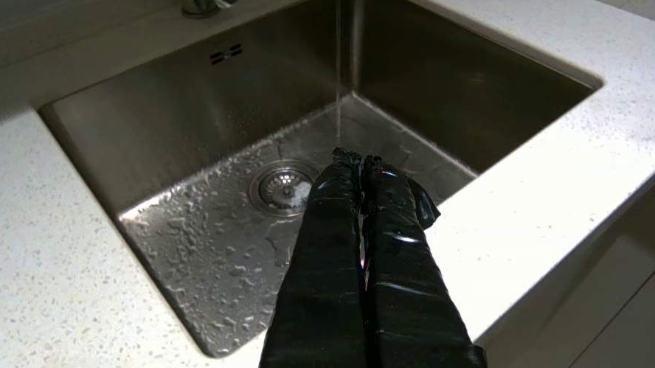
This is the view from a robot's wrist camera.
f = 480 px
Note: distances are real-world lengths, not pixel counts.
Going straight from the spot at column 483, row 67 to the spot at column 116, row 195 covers 522 mm.
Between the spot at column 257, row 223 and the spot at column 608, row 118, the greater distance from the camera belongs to the spot at column 257, row 223.
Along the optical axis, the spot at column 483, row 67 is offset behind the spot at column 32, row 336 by 325 mm.
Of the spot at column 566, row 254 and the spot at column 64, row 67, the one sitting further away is the spot at column 64, row 67.
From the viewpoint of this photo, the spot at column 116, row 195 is 643 mm away.
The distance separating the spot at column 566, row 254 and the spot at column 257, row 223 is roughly 411 mm.
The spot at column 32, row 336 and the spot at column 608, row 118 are 542 mm apart.
